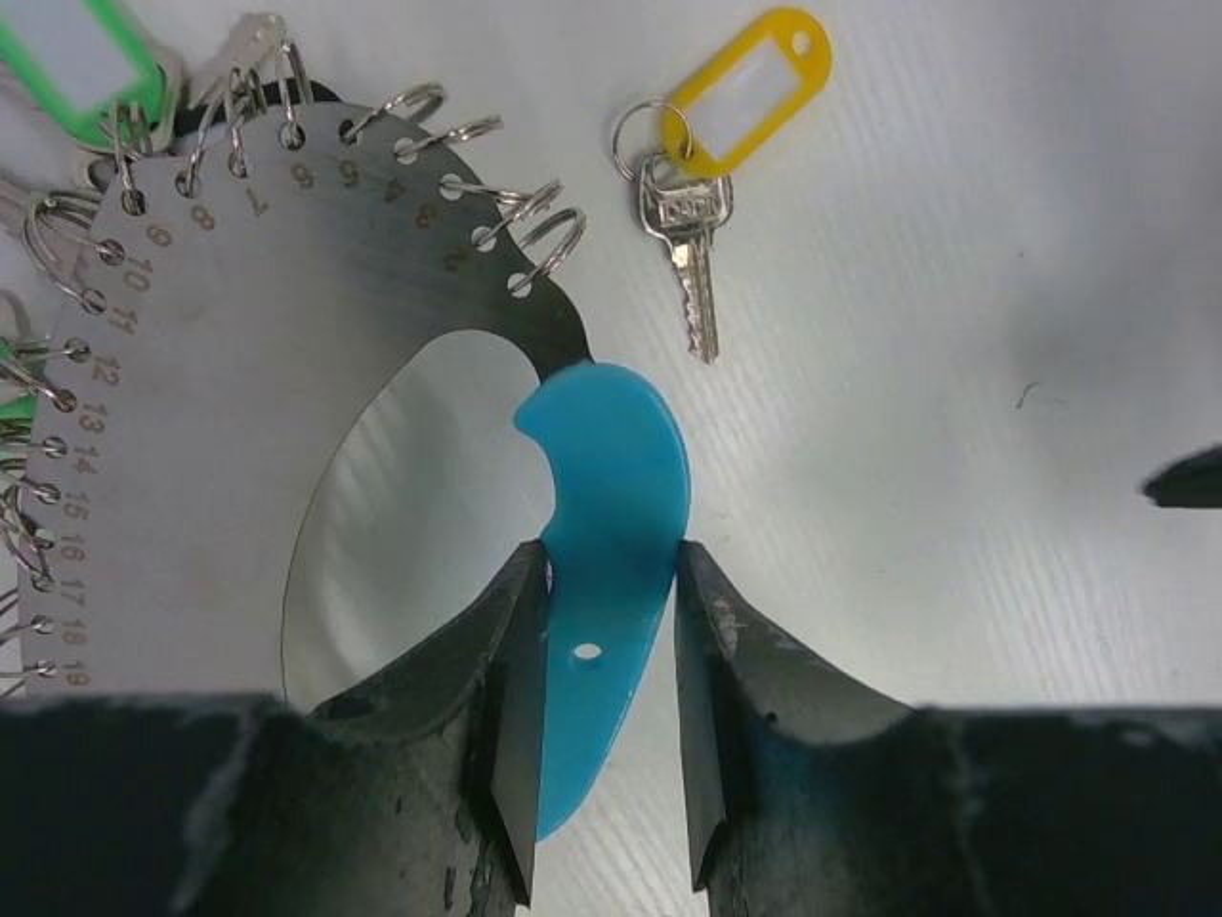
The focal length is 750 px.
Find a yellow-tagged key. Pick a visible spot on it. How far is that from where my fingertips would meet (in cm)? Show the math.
Where the fingertips would meet: pixel (610, 553), depth ≈ 14.9 cm
Yellow-tagged key: pixel (770, 71), depth ≈ 17.8 cm
Ahead = object depth - fingertip depth = 17.8 - 14.9 = 2.9 cm
Right of the fingertips ≈ 3.8 cm
Down from the fingertips ≈ -11.2 cm
Total distance = √(ahead² + right² + down²) = √(2.9² + 3.8² + (-11.2)²) = 12.2 cm
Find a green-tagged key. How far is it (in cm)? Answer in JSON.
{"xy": [79, 56], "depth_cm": 14.5}
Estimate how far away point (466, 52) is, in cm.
16.3
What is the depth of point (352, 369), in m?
0.141
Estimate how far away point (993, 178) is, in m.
0.201
